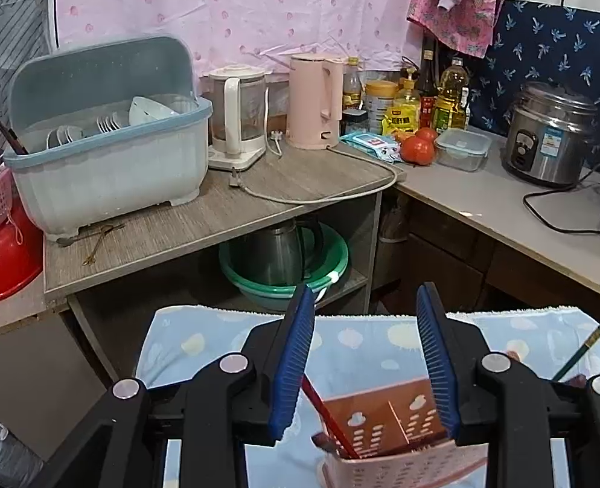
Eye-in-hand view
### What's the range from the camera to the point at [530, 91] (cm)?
77.6 cm

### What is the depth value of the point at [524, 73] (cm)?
99.3 cm

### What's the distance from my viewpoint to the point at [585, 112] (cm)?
70.3 cm

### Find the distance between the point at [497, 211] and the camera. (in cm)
74.6 cm

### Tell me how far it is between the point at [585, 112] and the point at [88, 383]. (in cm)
135.3 cm

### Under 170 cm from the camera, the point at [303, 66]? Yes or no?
yes

